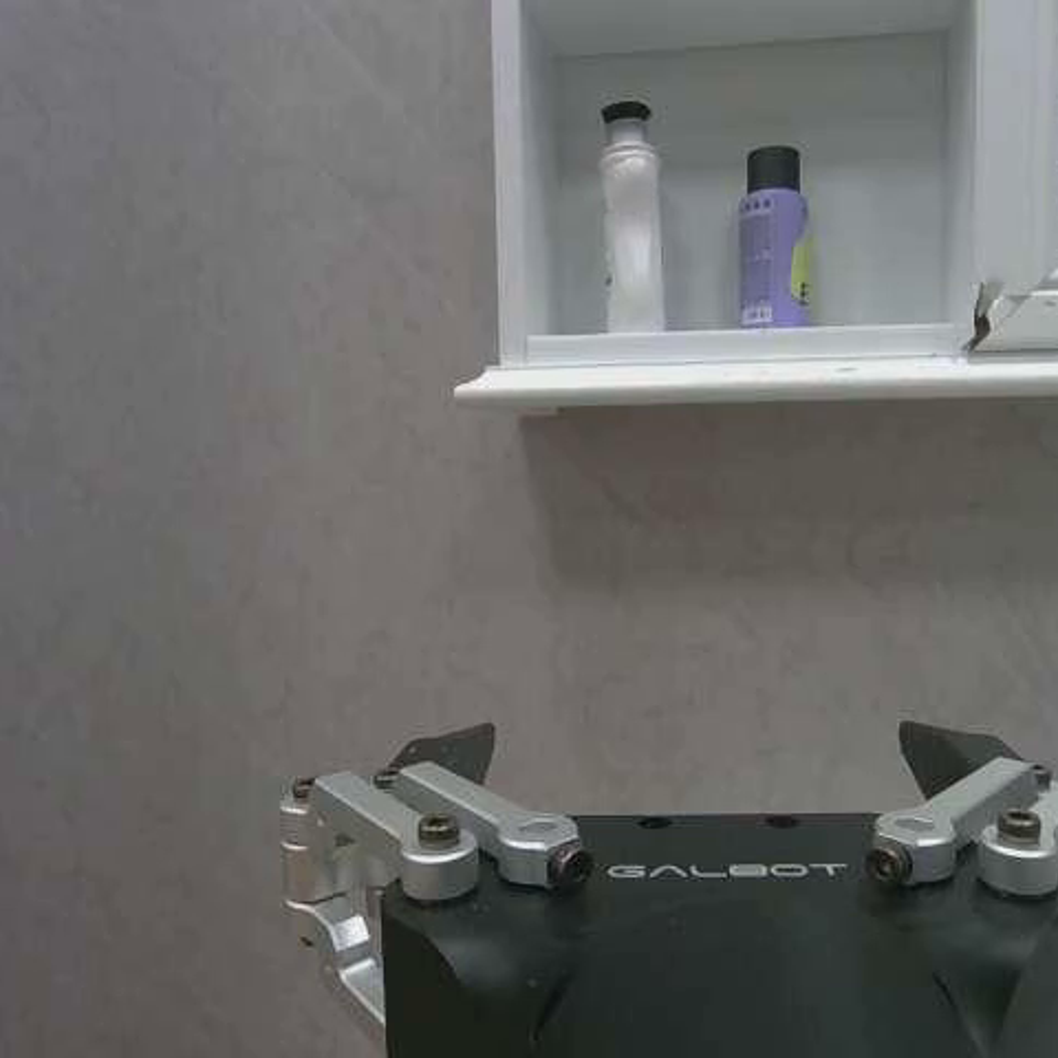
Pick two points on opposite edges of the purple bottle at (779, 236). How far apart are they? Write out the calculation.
True size: about 4.1 cm
Opposite edges: (741, 236), (805, 236)
Size in pixels = 805 - 741 = 64 px
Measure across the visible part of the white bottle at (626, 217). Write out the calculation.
True size: about 3.5 cm
Opposite edges: (604, 218), (659, 216)
Size in pixels = sqrt((659 - 604)^2 + (218 - 216)^2) = 55 px
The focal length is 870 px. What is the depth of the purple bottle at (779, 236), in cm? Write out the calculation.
Distance = focal length * true size / size in pixels = 870 * 4.1 / 64 = 55.7 cm
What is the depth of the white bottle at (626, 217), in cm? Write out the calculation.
Distance = focal length * true size / size in pixels = 870 * 3.5 / 55 = 55.4 cm
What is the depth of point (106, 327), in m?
0.680
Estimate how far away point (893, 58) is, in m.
0.577
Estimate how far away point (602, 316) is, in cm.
62.1
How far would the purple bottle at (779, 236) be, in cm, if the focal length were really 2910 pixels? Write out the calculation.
Distance = focal length * true size / size in pixels = 2910 * 4.1 / 64 = 186.4 cm
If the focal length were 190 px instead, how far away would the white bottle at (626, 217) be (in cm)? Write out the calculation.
Distance = focal length * true size / size in pixels = 190 * 3.5 / 55 = 12.1 cm
